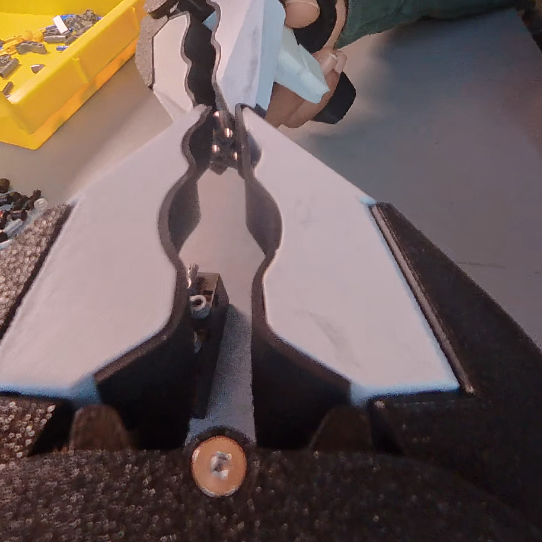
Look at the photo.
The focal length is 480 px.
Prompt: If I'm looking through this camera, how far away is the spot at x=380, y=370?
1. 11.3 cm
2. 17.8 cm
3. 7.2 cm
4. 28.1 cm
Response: 3. 7.2 cm

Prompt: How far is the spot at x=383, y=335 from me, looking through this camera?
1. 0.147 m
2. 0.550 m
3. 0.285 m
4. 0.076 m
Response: 4. 0.076 m

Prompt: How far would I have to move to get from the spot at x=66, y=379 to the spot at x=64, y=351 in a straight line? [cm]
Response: 0.4 cm

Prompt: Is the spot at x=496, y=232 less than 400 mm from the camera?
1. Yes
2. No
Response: 1. Yes

